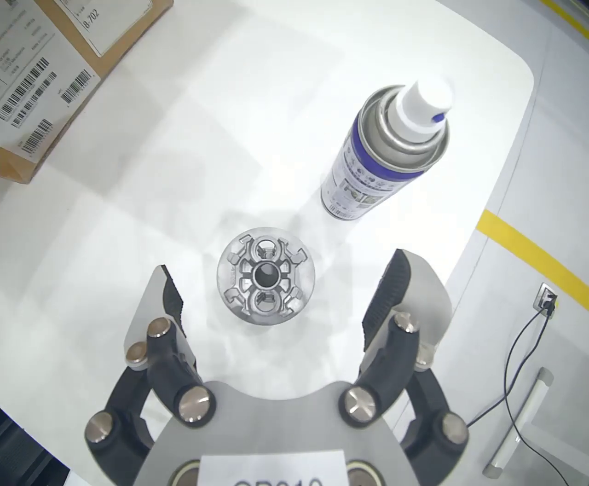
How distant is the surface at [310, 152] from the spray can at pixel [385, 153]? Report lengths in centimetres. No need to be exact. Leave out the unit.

11

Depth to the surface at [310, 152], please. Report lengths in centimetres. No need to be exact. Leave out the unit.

20

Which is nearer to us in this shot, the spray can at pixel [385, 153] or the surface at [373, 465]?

surface at [373, 465]

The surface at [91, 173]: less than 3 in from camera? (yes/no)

no

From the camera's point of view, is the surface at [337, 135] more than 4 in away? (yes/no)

yes

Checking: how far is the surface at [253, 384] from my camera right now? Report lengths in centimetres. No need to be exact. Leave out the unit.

17

